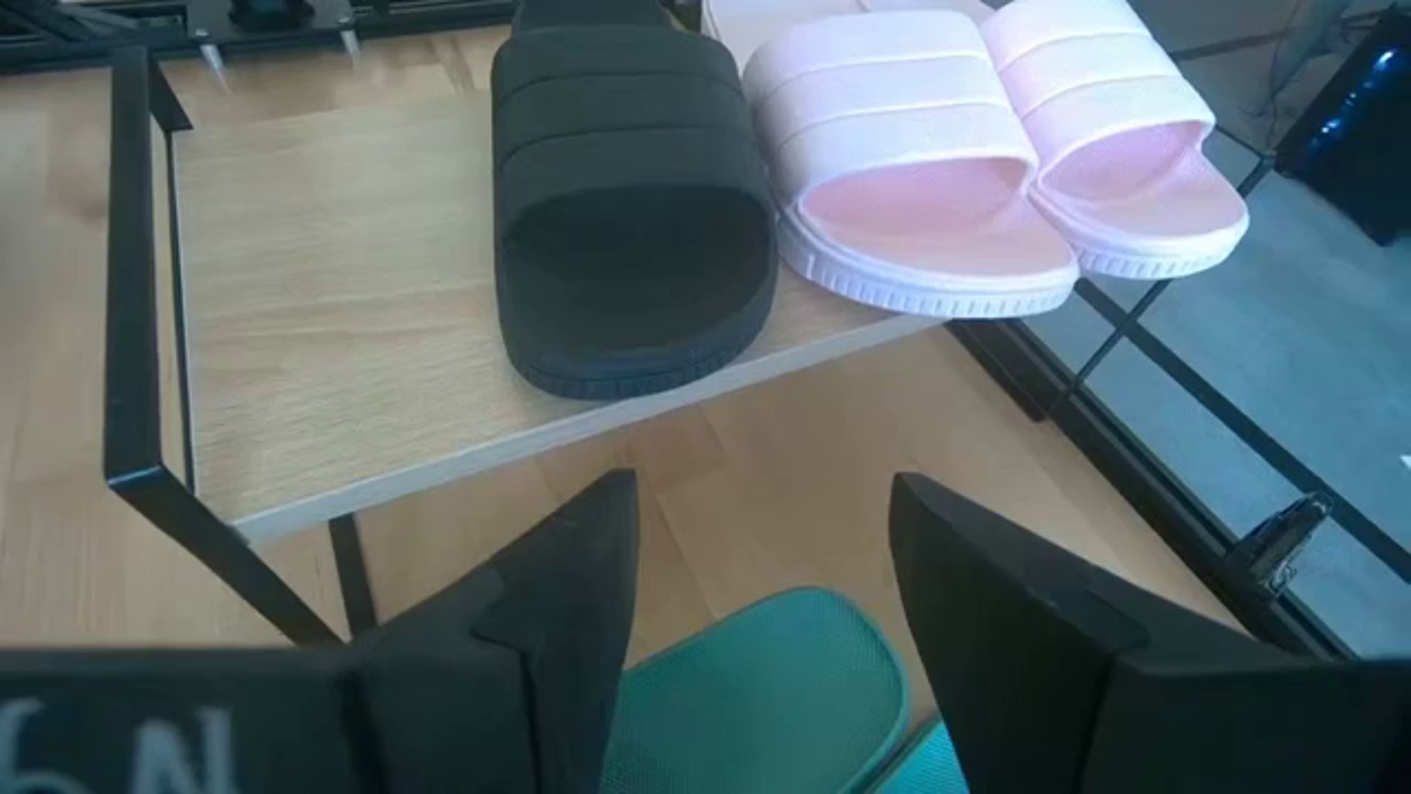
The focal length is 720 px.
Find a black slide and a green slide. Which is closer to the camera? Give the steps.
Black slide: at (629, 201), depth ≈ 21.5 cm
Green slide: at (761, 684), depth ≈ 28.8 cm
Comparison: 21.5 < 28.8
Answer: black slide
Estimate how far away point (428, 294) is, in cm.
24.6
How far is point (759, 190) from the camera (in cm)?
22.9
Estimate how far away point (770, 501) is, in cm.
37.4
